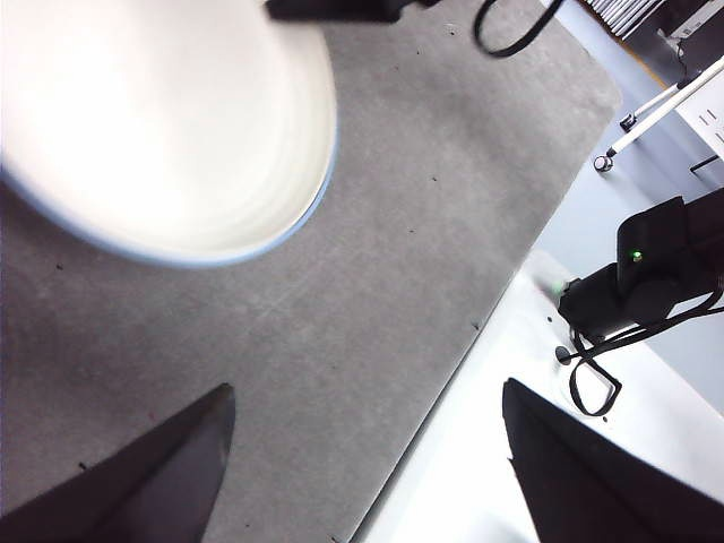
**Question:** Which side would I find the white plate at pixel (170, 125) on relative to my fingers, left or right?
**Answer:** Left

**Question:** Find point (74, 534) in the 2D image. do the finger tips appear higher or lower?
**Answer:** Higher

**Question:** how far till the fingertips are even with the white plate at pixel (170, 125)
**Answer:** Approximately 171 mm

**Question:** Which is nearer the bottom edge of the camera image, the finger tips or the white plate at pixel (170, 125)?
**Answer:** The finger tips

